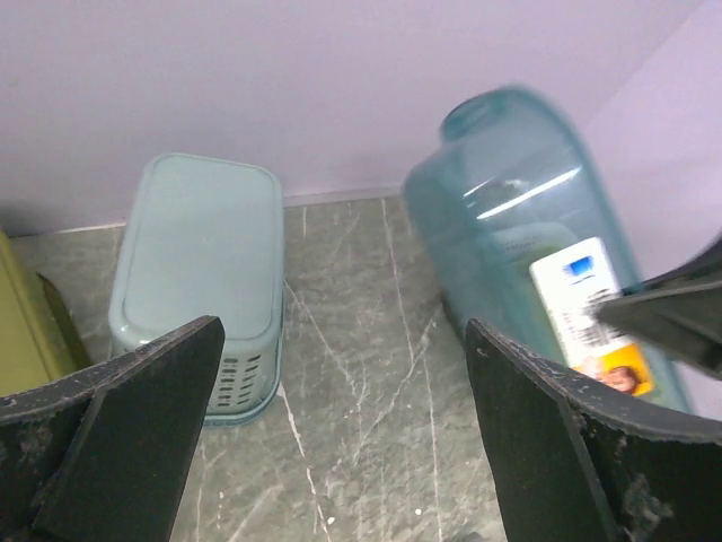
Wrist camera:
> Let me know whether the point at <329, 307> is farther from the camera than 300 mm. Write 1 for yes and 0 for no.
1
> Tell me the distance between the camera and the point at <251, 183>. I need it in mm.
around 506 mm
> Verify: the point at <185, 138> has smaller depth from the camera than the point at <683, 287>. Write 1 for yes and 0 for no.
0
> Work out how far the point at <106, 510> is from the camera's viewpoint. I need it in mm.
around 78 mm
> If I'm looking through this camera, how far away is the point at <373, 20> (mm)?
around 496 mm
